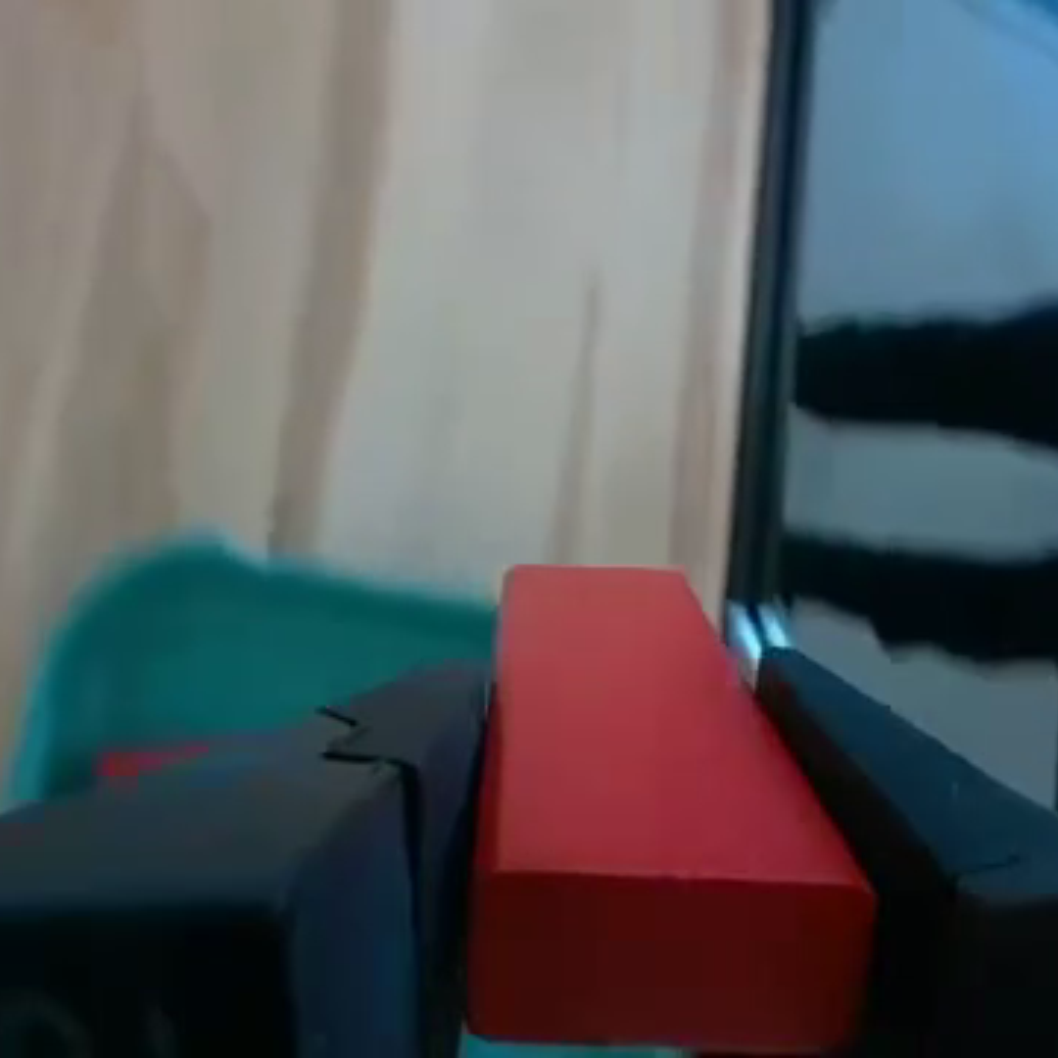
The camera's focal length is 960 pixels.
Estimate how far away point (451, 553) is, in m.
0.26
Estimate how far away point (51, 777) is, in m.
0.21
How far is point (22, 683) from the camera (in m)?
0.21
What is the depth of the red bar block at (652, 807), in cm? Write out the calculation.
True span ≈ 2.9 cm
Edge pixels: (482, 799), (828, 817)
Span in pixels = √((828 - 482)² + (817 - 799)²) = 346 px
Distance from the camera = focal length × true span / span in pixels = 960 × 2.9 / 346 = 8.0 cm
